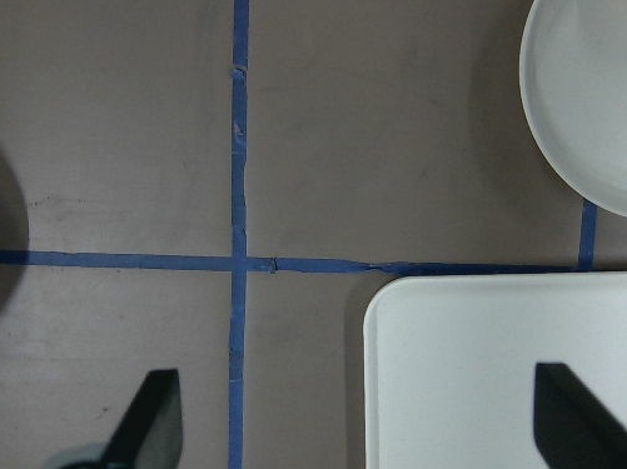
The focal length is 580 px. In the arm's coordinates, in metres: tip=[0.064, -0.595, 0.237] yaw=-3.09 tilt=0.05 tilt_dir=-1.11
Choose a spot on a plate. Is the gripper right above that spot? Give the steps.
Plate: pixel (612, 56)
Where the gripper would land: (336, 235)
Offset right in the image ~ 0.184 m
Offset up in the image ~ 0.118 m
Image right, in the arm's axes = (cos(yaw), sin(yaw)) = (cos(-3.09), sin(-3.09)) = (-0.999, -0.052)
Image up, in the arm's axes = (-sin(yaw), cos(yaw)) = (0.052, -0.999)
Move = offset right * image right + offset up * image up = 0.184 * (-0.999, -0.052) + 0.118 * (0.052, -0.999) = (-0.178, -0.127) m
Target = tip + move = (0.064, -0.595) + (-0.178, -0.127) = (-0.114, -0.722) m
Distance to move = sqrt((-0.178)**2 + (-0.127)**2) = 0.219 m
Lined up (within 0.02 m)? 0.219 >= 0.02, so no
